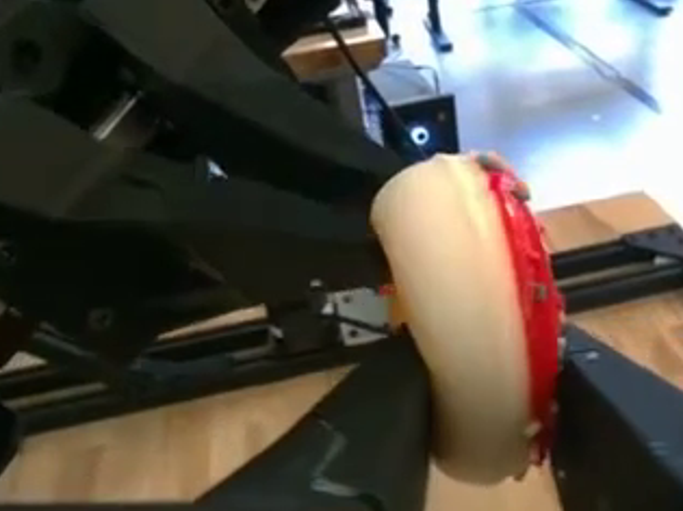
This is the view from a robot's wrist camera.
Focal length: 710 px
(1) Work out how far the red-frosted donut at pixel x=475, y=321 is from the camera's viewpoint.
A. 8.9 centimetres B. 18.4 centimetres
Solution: A
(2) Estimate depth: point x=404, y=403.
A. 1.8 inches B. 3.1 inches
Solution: B
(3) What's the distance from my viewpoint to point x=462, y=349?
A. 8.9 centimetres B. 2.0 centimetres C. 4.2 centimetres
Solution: A
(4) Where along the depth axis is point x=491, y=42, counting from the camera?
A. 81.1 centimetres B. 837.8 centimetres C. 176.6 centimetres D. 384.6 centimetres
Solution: D
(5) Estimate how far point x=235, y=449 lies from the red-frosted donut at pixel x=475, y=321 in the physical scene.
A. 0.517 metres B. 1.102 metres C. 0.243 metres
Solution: A
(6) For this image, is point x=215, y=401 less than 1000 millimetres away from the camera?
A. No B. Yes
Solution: B
